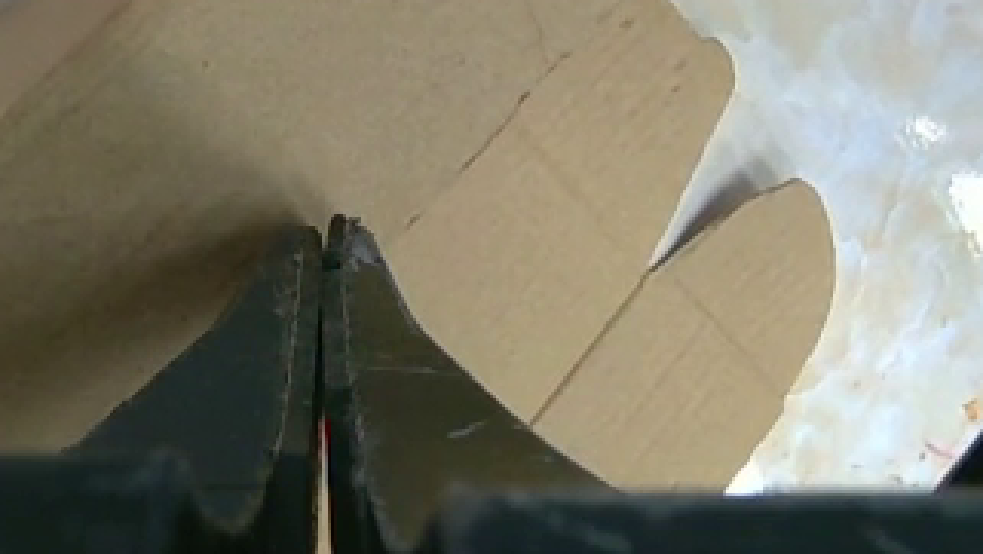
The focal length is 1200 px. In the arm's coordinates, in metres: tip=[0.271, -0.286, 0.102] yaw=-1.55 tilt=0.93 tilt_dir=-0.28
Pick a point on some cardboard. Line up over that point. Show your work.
Cardboard: at (372, 7)
Where the gripper would land: (165, 204)
Offset right in the picture ≈ 0.007 m
Offset up in the picture ≈ 0.031 m
Picture right, in the arm's axes = (cos(yaw), sin(yaw)) = (cos(-1.55), sin(-1.55)) = (0.021, -1.000)
Picture up, in the arm's axes = (-sin(yaw), cos(yaw)) = (1.000, 0.021)
Move = offset right × picture right + offset up × picture up = 0.007 × (0.021, -1.000) + 0.031 × (1.000, 0.021) = (0.031, -0.006) m
Target = tip + move = (0.271, -0.286) + (0.031, -0.006) = (0.302, -0.292) m
Distance to move = √(0.031² + (-0.006)²) = 0.032 m
Lined up already (within 0.02 m)? 0.032 ≥ 0.02, so no
